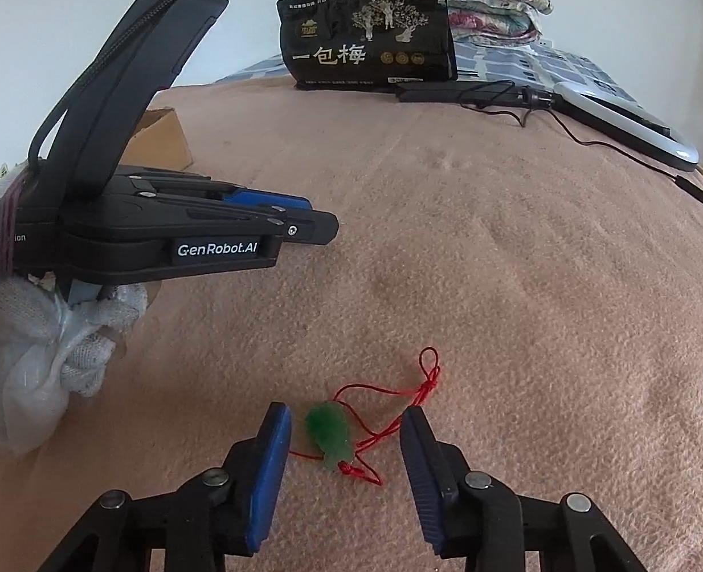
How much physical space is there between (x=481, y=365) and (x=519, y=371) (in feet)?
0.061

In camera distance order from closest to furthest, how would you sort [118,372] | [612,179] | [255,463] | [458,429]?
[255,463] < [458,429] < [118,372] < [612,179]

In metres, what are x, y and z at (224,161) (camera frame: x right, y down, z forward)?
(-0.123, -0.125, 0.315)

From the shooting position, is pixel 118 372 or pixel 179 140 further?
pixel 179 140

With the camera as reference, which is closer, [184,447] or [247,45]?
[184,447]

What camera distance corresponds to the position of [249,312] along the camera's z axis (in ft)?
0.589

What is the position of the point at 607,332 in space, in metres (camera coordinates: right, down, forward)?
(0.137, 0.021, 0.150)

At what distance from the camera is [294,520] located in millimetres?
109

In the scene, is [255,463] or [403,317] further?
[403,317]

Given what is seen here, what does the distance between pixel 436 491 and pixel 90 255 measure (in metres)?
0.115

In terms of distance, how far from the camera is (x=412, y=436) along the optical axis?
3.77 inches

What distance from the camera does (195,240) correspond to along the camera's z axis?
106mm

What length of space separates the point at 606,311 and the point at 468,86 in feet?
1.094

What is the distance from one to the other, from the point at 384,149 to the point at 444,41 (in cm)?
20.3

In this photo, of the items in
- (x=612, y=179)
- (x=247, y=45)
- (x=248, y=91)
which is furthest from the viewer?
(x=247, y=45)

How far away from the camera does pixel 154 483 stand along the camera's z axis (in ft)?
0.389

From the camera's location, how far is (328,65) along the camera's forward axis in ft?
1.372

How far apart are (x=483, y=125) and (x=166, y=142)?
32.3 cm

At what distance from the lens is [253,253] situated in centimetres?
12.7

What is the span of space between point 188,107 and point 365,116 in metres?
0.346

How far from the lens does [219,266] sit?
0.117 metres

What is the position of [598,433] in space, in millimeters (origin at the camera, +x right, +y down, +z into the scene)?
(110, 62, 116)

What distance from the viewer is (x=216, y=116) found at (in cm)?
42.9
